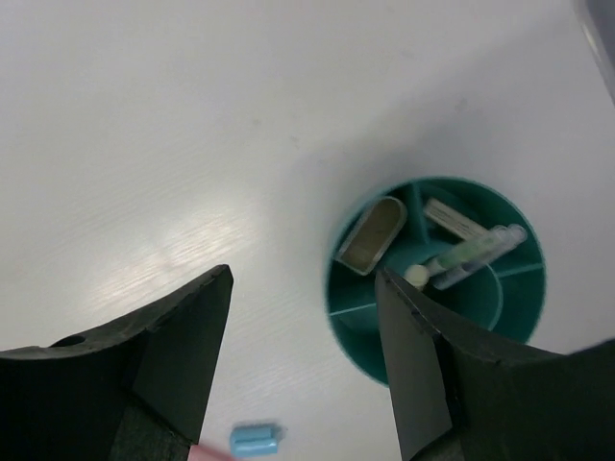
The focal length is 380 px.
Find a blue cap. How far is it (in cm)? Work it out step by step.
Location: (251, 441)
Edge pixels: (229, 443), (276, 439)
Span in pixels = √((276 − 229)² + (443 − 439)²) = 47 px
Physical span ≈ 4.4 cm
Distance from the camera = focal length × physical span ÷ span in pixels = 380 × 4.4 ÷ 47 = 35.6 cm
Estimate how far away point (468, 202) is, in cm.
28.6
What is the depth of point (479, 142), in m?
0.335
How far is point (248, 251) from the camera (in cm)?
34.1
